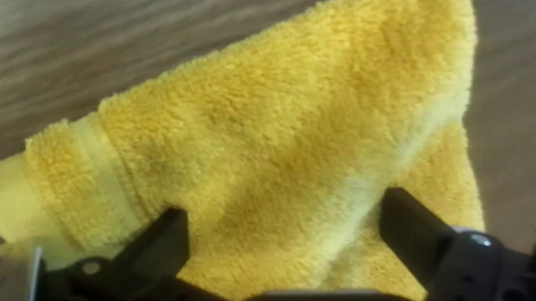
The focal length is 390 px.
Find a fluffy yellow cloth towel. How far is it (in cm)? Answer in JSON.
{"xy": [266, 139], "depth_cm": 13.2}
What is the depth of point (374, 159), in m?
0.136
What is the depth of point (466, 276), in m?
0.091
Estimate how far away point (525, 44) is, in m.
0.173
